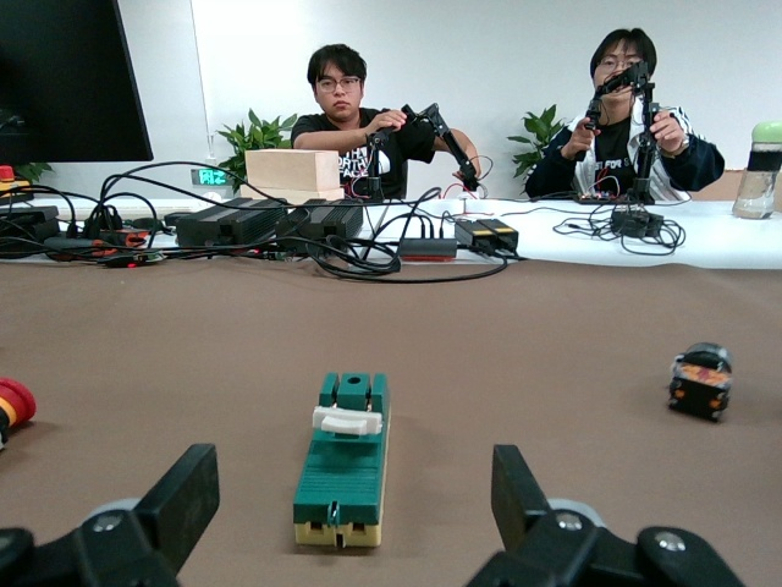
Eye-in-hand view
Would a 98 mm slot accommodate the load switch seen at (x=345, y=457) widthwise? Yes
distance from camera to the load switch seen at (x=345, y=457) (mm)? Approx. 264 mm
